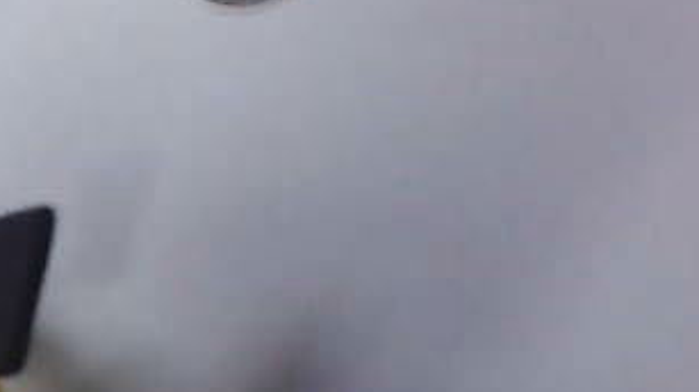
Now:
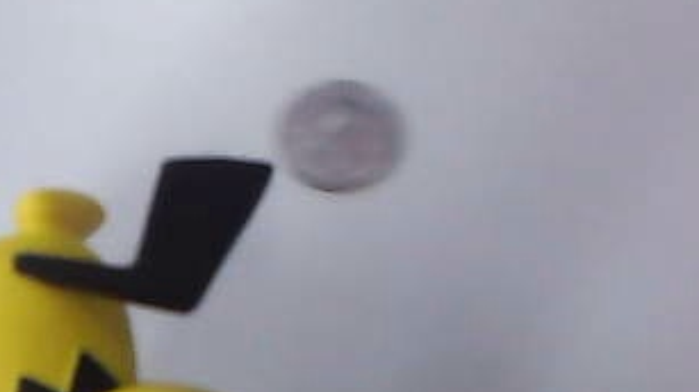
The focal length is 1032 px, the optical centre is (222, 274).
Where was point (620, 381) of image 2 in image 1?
[569, 213]
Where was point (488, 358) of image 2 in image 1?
[412, 193]
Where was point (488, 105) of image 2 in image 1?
out of view
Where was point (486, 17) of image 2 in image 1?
out of view
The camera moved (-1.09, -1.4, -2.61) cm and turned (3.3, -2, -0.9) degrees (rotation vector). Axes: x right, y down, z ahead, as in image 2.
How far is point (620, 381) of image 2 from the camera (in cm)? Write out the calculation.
In image 1: (569, 213)
Lens distortion: small
Without the rotation = (569, 213) rotated by (-3.3, 2, 0.9) degrees = (609, 278)
Parallax in y = 278 - 381 = -103 px
Pixels from centre = 278 - 274 = 4 px
Depth = (focal length * move down - pixels from centre * move ahead) / parallax = (1032 * (-1.4) - 4 * (-2.61)) / (-103) = (-1444.8 - (-10.44)) / (-103) = -1434.36 / (-103) = 13.9 cm
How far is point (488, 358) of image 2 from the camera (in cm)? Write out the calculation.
In image 1: (412, 193)
Lens distortion: small
Without the rotation = (412, 193) rotated by (-3.3, 2, 0.9) degrees = (450, 256)
Parallax in y = 256 - 358 = -102 px
Pixels from centre = 256 - 274 = -18 px
Depth = (focal length * move down - pixels from centre * move ahead) / parallax = (1032 * (-1.4) - (-18) * (-2.61)) / (-102) = (-1444.8 - 46.98) / (-102) = -1491.78 / (-102) = 14.6 cm
